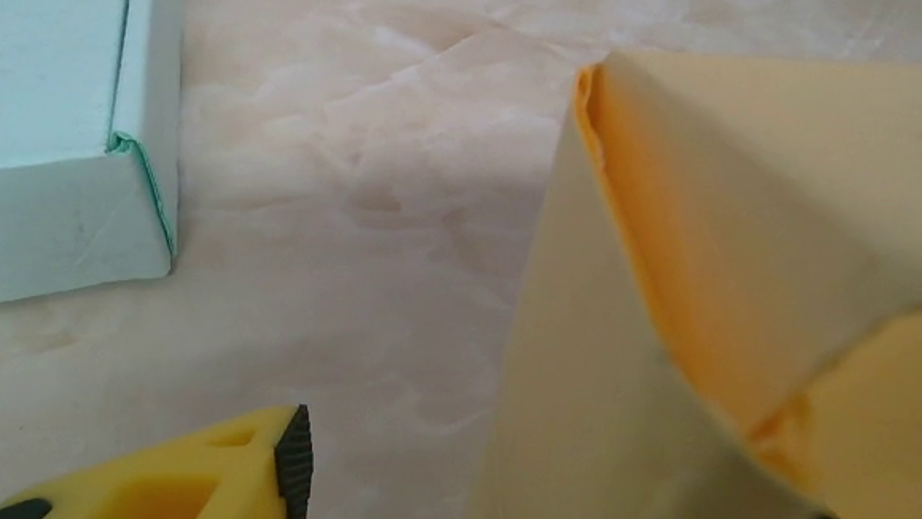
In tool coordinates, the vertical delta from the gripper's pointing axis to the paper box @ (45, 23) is 4.7 centimetres up.
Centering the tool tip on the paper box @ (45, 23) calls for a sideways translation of 8.8 centimetres to the left.
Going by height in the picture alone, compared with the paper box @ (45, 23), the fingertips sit lower.
